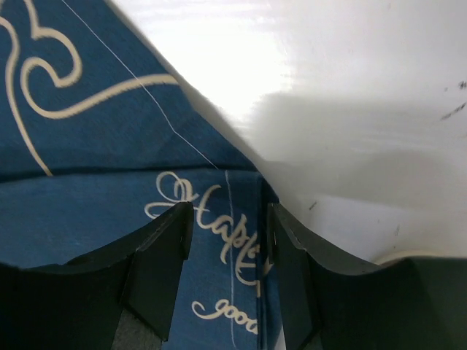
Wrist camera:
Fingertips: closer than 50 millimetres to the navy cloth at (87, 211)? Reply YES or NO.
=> NO
